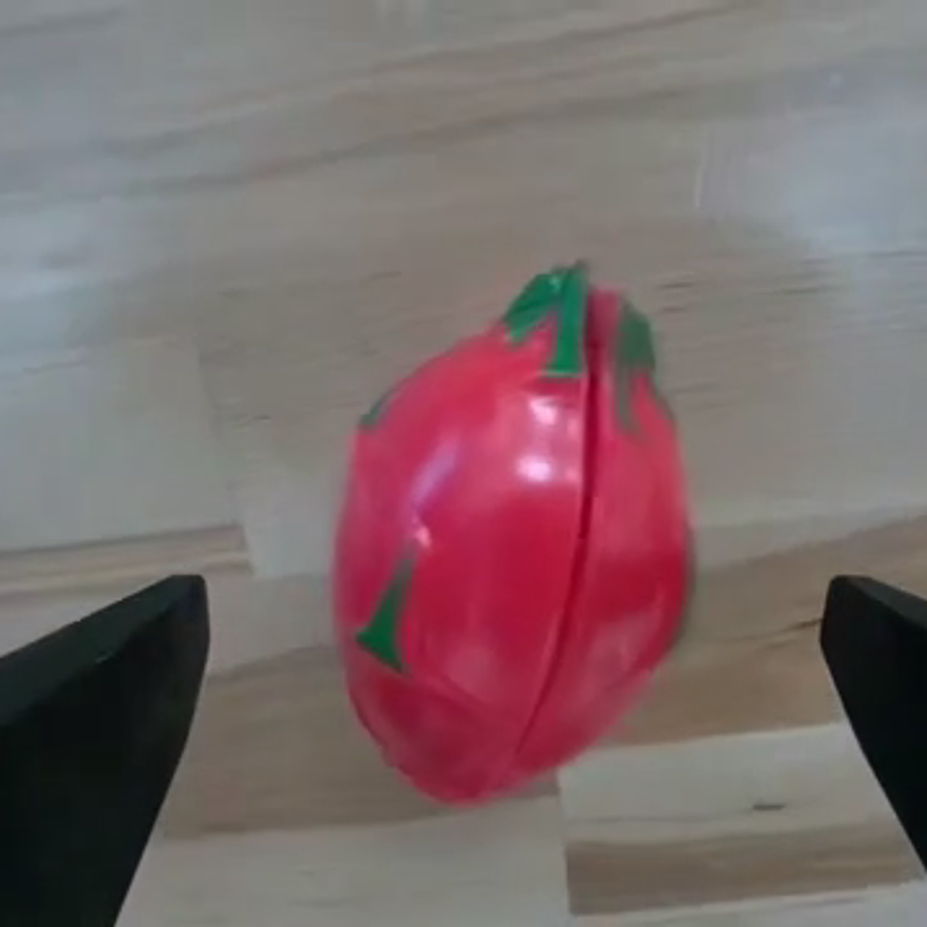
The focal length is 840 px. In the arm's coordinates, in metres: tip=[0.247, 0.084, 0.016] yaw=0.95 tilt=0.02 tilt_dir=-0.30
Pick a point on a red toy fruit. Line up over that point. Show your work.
Red toy fruit: pixel (513, 526)
Going straight down, the gripper lands at: (537, 619)
Offset right in the image ≈ -0.004 m
Offset up in the image ≈ 0.018 m
Image right, in the arm's axes = (cos(yaw), sin(yaw)) = (cos(0.95), sin(0.95)) = (0.582, 0.813)
Image up, in the arm's axes = (-sin(yaw), cos(yaw)) = (-0.813, 0.582)
Move = offset right * image right + offset up * image up = -0.004 * (0.582, 0.813) + 0.018 * (-0.813, 0.582) = (-0.017, 0.007) m
Goal = tip + move = (0.247, 0.084) + (-0.017, 0.007) = (0.230, 0.091) m
Length of the move = sqrt((-0.017)^2 + 0.007^2) = 0.018 m
Lined up before the move (within 0.02 m)? 0.018 < 0.02, so yes
